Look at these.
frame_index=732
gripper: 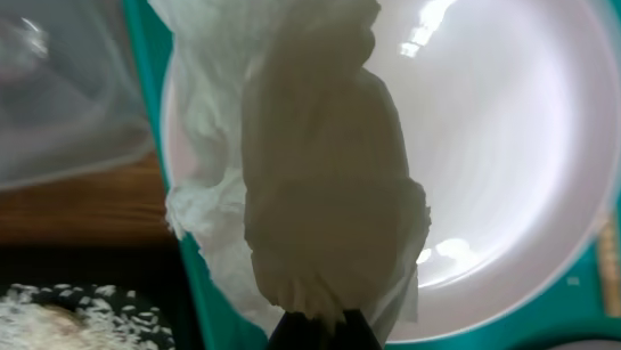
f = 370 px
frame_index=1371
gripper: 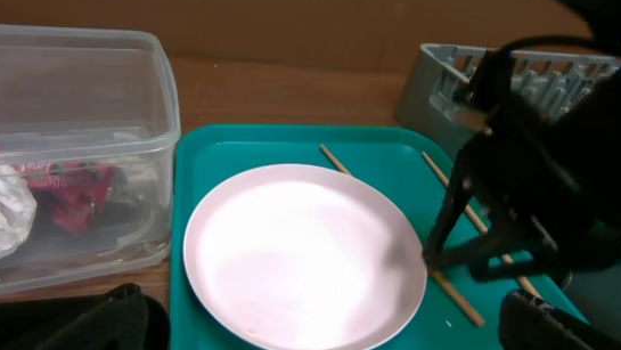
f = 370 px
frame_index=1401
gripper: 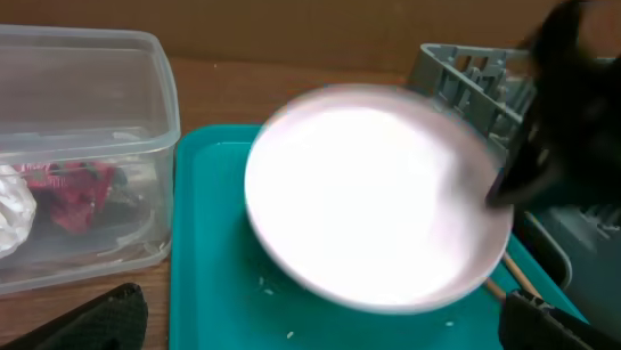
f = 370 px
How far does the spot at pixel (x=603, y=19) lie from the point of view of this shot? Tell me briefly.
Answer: Close to 672 mm.
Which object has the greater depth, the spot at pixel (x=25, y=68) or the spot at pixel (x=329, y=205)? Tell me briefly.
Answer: The spot at pixel (x=25, y=68).
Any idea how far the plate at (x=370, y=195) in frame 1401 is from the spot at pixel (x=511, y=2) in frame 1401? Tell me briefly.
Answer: Estimated: 542 mm.
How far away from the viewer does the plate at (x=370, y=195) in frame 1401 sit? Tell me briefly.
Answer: It's about 284 mm away.
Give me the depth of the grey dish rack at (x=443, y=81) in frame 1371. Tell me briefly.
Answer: 440 mm, roughly.
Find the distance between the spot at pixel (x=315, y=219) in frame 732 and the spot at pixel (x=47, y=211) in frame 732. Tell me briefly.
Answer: ~192 mm
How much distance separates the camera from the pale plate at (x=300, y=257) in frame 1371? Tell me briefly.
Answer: The camera is 293 mm from the pale plate at (x=300, y=257) in frame 1371.
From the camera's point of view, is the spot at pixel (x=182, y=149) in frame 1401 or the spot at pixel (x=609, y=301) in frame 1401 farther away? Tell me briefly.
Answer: I'd go with the spot at pixel (x=182, y=149) in frame 1401.
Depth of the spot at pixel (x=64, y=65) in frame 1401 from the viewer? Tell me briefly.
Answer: Close to 330 mm.
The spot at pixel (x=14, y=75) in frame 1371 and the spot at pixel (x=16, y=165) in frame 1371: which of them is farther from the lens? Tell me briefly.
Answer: Farther: the spot at pixel (x=14, y=75) in frame 1371
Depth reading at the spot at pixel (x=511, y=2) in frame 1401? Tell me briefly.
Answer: Around 615 mm.
